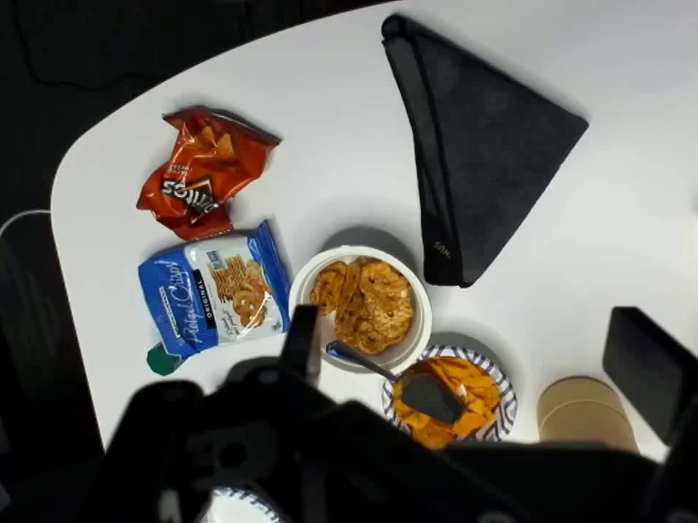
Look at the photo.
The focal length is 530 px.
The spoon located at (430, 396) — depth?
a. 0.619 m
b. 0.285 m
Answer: a
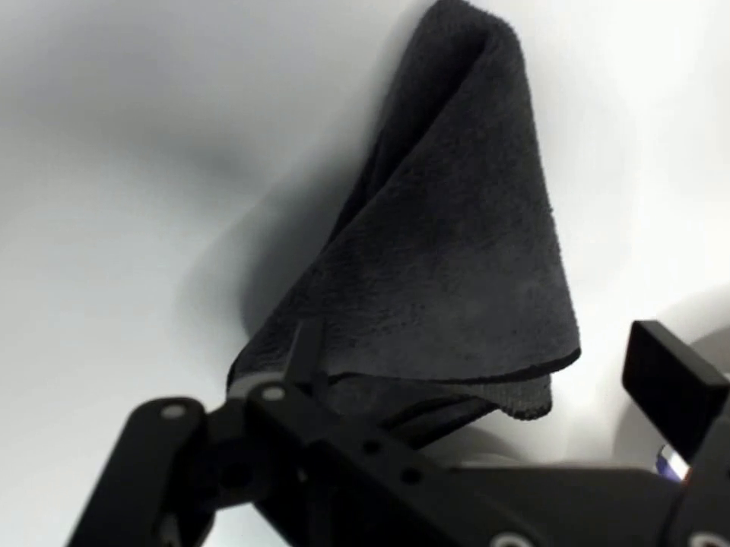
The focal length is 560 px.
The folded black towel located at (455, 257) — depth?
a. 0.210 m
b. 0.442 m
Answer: a
